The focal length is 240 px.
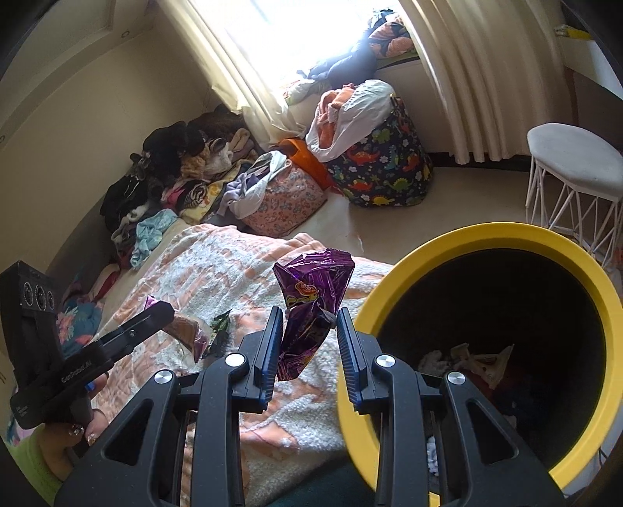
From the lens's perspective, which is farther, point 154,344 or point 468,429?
point 154,344

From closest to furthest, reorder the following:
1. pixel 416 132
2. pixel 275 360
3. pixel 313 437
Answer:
pixel 275 360, pixel 313 437, pixel 416 132

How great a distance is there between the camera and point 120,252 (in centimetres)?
130.6

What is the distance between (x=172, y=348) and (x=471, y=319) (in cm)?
47.1

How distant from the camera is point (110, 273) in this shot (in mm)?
1474

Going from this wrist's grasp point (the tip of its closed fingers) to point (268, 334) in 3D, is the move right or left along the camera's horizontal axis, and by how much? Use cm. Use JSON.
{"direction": "left", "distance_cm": 1.8}

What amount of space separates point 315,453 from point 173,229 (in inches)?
55.35

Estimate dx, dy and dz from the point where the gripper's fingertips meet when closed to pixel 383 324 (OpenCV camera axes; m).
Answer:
(0.067, 0.027, 0.080)

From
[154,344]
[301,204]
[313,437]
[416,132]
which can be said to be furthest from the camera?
[301,204]

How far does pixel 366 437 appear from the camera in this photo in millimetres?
130

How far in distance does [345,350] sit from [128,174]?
236.4 cm

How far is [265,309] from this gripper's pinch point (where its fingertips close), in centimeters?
19.9

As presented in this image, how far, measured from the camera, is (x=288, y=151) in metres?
1.497

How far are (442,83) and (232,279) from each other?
105.9 centimetres

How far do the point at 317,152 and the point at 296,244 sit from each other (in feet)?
2.458

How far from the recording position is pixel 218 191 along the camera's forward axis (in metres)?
1.632

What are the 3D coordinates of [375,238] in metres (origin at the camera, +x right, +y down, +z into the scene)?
(0.305, -0.081, 1.087)

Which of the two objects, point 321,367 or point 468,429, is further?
point 321,367

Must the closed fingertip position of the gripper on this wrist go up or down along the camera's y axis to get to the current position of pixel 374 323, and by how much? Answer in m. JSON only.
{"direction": "down", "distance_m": 0.024}

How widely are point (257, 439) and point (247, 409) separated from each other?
0.170 m

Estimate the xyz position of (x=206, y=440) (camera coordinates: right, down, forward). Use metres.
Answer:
(-0.026, 0.047, 0.043)

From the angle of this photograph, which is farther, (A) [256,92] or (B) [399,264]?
(A) [256,92]

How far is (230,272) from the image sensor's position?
16.20 inches

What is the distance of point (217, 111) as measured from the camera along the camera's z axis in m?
1.662

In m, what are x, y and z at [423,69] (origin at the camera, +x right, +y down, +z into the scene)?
(0.540, -0.885, 0.776)

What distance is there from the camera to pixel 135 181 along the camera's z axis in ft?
4.647

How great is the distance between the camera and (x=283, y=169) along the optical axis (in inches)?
53.91
